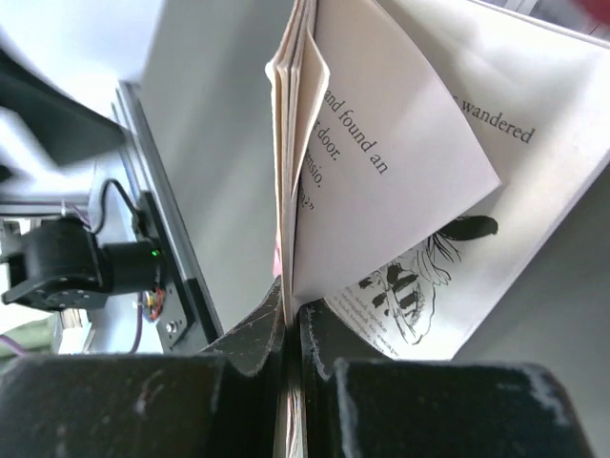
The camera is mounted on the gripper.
**Taking depth into account, what's the distance between the point at (254, 364) and the point at (569, 277)? Answer in a sentence.**
Going straight from the point at (254, 364) to the point at (569, 277) covers 5.7 inches.

**Give me the depth of the point at (569, 277). Answer in a sentence.**
The photo places the point at (569, 277) at a depth of 6.0 inches.

**Does the camera see the point at (254, 364) at a greater distance than the point at (339, 304)? Yes or no?**
no

**The point at (174, 292) — depth? Answer in a sentence.**
Relative to the camera, the point at (174, 292) sits at a depth of 16.9 inches.

**How much distance separates the camera from the point at (100, 342)? Answer in a sentence.**
Judging by eye, the point at (100, 342) is 28.8 inches from the camera.

**Let me know the depth of the point at (257, 280). Answer in a sentence.**
The point at (257, 280) sits 12.6 inches from the camera.

